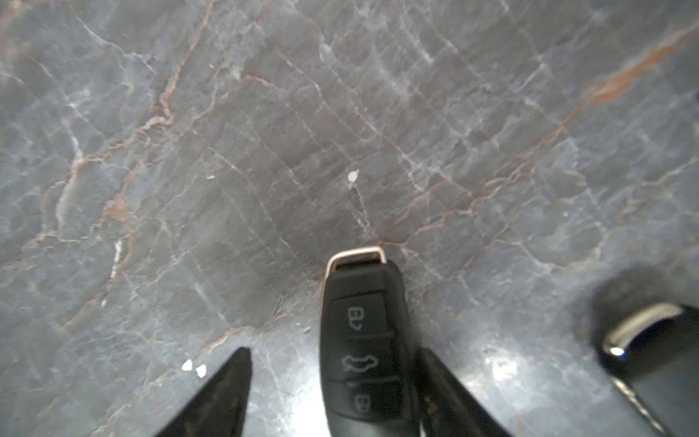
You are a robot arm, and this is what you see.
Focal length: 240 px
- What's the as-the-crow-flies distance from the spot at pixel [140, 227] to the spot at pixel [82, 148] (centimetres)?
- 4.2 centimetres
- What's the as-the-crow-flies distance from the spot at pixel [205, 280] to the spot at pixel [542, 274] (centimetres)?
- 13.1 centimetres
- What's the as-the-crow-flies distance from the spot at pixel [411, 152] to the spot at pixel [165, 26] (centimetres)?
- 10.8 centimetres
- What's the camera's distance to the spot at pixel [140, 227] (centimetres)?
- 10.9 centimetres
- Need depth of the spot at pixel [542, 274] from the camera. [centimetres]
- 8.6 centimetres
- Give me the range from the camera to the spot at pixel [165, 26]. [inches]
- 3.8 inches
